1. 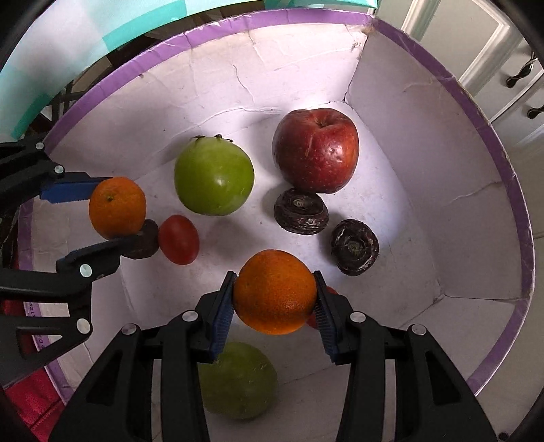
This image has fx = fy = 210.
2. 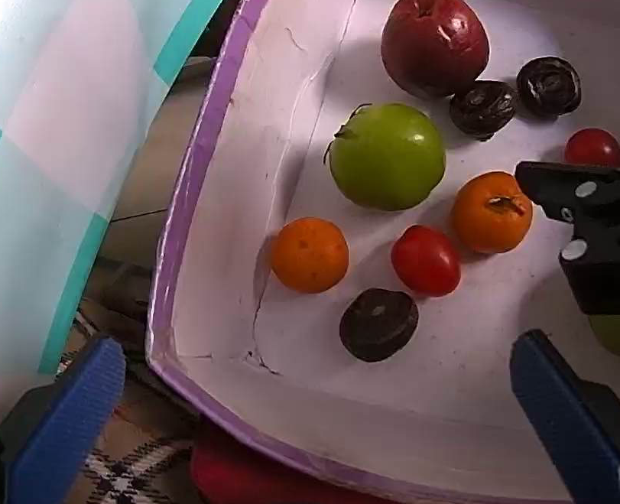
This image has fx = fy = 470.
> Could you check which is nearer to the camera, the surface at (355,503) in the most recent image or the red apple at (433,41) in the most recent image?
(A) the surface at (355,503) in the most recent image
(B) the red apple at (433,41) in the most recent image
A
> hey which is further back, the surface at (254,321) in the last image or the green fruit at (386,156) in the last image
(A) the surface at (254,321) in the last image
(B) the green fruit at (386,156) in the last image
A
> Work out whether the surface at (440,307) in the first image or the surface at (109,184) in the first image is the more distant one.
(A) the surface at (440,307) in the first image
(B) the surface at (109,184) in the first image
A
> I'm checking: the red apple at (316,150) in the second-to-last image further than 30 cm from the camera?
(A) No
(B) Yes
A
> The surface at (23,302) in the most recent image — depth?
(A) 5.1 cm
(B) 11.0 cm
B
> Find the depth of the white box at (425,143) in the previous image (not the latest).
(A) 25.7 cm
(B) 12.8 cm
B
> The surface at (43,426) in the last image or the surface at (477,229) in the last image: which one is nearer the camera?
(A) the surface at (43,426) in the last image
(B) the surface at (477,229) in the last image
A
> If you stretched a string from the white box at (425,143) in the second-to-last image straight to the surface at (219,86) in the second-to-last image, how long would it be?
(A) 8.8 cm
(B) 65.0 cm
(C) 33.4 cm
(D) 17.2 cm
D
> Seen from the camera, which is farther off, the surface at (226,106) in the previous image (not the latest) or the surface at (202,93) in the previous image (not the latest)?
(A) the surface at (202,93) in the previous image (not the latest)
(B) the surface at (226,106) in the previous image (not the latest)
B
